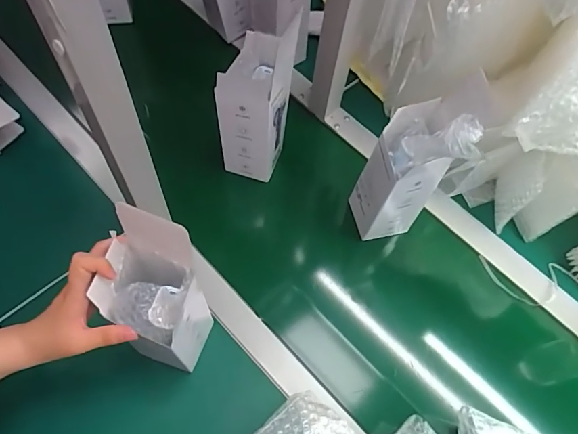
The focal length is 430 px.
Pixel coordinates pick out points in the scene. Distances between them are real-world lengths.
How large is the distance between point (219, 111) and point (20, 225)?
0.359 m

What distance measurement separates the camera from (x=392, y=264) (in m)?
0.899

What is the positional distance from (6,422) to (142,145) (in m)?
0.353

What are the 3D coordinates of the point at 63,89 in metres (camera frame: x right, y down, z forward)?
(-0.389, -0.217, 0.755)

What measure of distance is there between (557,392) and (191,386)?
660 mm

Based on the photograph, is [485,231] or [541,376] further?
[541,376]

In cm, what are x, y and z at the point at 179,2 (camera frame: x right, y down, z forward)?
(-20.9, -40.1, 85.2)

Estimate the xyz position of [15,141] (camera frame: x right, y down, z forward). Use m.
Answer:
(-0.422, -0.114, 0.664)

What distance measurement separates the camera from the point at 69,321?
1.199 feet

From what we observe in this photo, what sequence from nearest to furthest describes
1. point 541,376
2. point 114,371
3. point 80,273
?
point 80,273, point 114,371, point 541,376

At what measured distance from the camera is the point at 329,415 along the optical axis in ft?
1.491

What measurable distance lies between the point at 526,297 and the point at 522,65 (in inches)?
12.40

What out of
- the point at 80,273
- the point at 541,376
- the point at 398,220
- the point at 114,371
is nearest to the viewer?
the point at 80,273

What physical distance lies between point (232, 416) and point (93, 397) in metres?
0.169

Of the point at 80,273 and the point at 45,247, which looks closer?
the point at 80,273

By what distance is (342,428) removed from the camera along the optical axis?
1.473 ft

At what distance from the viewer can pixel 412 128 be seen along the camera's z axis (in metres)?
0.514

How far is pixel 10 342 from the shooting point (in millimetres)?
369

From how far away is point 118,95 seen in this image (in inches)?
17.18

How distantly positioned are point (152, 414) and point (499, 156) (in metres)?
0.557

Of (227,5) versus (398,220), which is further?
(227,5)

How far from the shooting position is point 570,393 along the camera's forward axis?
0.748 m

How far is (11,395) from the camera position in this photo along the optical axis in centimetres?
47.0
